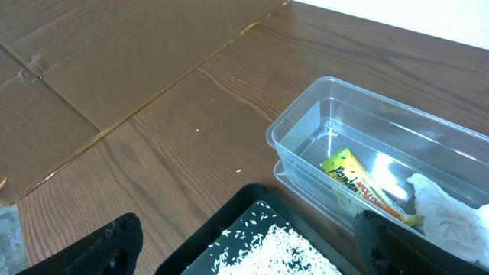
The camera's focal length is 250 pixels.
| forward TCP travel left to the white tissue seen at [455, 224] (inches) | 5.0 |
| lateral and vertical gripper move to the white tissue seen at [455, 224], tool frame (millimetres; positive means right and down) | 227, 129 |
